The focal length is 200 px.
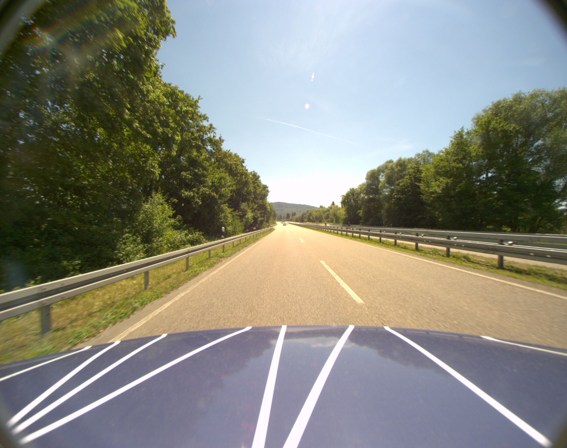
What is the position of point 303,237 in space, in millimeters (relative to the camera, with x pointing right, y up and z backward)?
(2049, -1274, -22074)

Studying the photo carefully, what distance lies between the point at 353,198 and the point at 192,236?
62907mm

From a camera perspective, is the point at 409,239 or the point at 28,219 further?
the point at 409,239

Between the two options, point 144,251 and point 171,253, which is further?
point 171,253

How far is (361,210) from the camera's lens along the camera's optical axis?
60.6 meters

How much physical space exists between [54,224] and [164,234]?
137 inches

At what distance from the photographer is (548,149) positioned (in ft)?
75.2

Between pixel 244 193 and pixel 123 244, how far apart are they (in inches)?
840

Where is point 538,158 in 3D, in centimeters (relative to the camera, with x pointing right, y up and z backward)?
(2740, 731, -2150)

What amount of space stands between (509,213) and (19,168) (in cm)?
3381

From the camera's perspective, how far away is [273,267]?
7491 millimetres

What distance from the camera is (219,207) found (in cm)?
1602

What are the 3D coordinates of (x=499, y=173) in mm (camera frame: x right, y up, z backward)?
(23030, 5635, -21335)

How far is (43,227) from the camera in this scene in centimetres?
495

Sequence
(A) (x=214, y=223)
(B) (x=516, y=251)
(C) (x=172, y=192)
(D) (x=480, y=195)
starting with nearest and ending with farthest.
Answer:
1. (B) (x=516, y=251)
2. (C) (x=172, y=192)
3. (A) (x=214, y=223)
4. (D) (x=480, y=195)

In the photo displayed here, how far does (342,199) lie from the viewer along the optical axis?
2857 inches

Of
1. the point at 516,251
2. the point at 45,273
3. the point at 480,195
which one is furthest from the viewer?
the point at 480,195

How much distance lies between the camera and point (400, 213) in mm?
37938

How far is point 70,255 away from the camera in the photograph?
546 cm

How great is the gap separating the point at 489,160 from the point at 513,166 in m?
2.04

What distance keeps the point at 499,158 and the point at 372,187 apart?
2842 centimetres

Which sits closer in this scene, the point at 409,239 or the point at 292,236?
the point at 409,239

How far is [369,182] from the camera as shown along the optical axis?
1910 inches
